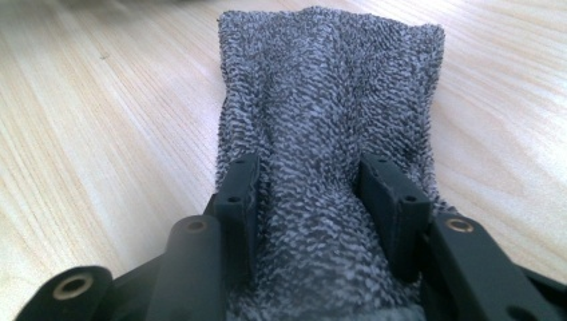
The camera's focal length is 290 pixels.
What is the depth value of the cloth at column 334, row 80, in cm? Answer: 10.8 centimetres
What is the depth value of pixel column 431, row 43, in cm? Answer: 12.2 centimetres
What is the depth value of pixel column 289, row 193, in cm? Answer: 8.7 centimetres
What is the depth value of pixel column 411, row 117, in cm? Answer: 10.4 centimetres
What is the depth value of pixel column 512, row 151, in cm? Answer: 12.2 centimetres
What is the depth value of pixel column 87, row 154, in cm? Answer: 13.8 centimetres
